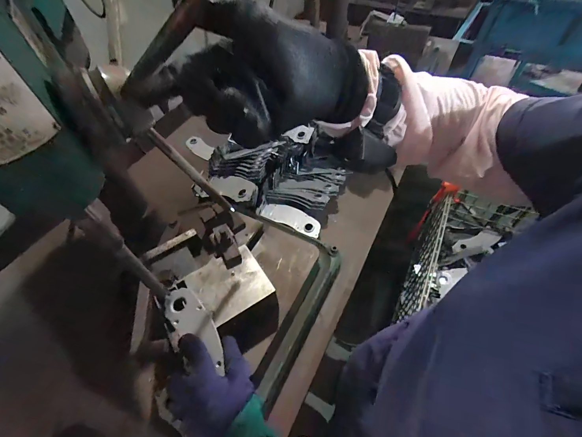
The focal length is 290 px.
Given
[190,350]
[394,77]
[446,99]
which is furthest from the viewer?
[190,350]

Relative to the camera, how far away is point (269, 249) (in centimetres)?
64.1

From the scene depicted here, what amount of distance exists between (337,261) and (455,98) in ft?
1.435

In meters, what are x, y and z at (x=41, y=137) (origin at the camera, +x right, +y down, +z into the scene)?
(-0.189, -0.061, 0.216)

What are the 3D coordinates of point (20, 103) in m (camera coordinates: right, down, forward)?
(-0.190, -0.081, 0.200)

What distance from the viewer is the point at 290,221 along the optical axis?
0.738m

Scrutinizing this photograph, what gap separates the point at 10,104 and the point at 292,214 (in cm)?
59.4

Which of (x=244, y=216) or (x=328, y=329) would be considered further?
(x=244, y=216)

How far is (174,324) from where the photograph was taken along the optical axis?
46.2 cm

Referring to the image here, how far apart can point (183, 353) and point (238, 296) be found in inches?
4.62

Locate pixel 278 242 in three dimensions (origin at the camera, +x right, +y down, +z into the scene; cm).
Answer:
(-2.8, 5.4, 65.0)

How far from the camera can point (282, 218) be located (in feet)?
2.459

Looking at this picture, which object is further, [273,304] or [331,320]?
[331,320]

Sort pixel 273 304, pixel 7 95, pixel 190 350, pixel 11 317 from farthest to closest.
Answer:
pixel 11 317
pixel 273 304
pixel 190 350
pixel 7 95

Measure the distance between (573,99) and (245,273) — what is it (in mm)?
473

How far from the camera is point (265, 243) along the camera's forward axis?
0.651 meters

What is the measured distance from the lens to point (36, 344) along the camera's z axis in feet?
1.888

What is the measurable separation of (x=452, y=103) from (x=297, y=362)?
527 mm

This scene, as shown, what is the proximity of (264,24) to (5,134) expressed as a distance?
0.640 ft

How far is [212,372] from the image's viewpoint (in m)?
0.409

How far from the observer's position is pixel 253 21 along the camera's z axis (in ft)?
0.634

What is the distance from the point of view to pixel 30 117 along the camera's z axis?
0.682 feet

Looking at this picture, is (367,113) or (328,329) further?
(328,329)
